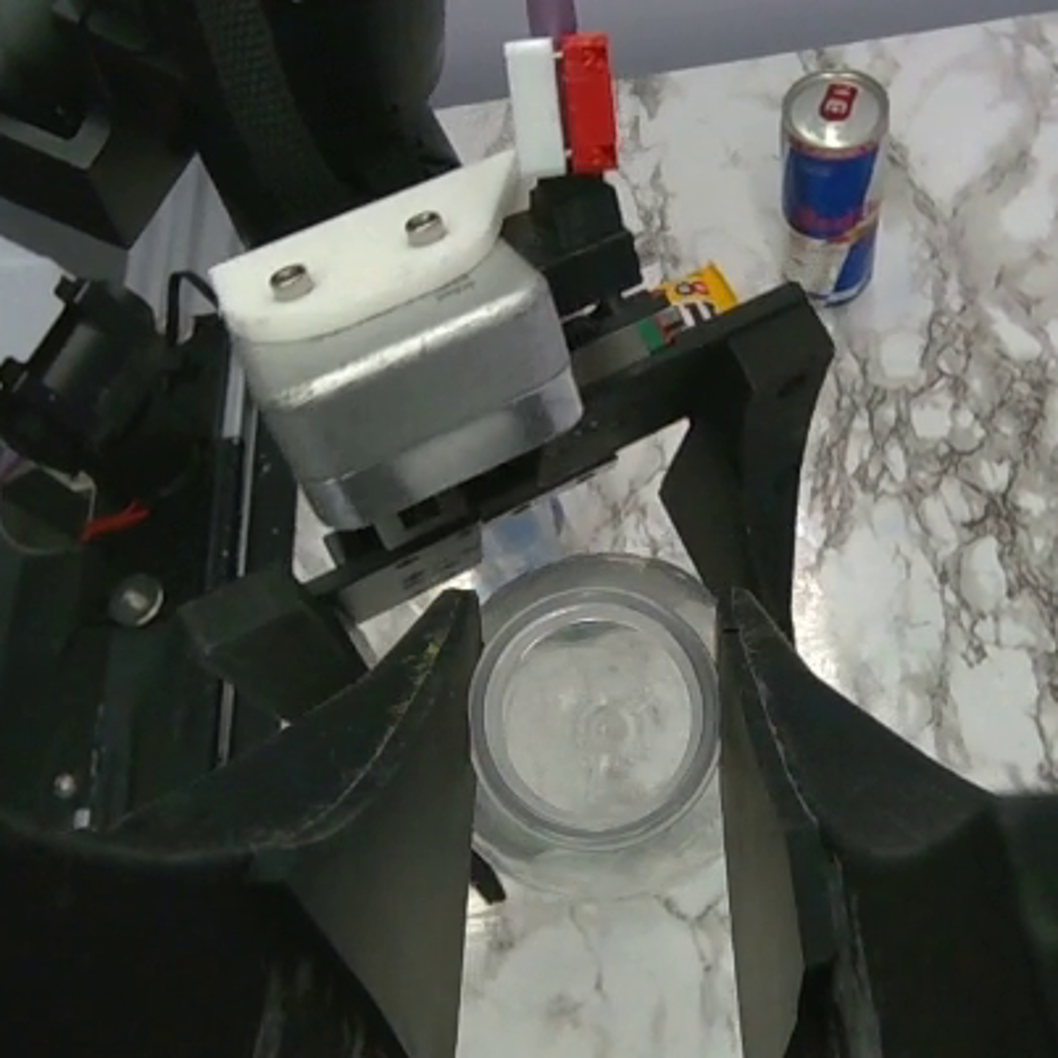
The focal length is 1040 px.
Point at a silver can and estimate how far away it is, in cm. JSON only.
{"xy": [835, 117], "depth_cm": 49.3}
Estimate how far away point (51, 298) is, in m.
0.48
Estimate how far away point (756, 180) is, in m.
0.65
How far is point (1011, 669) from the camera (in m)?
0.50
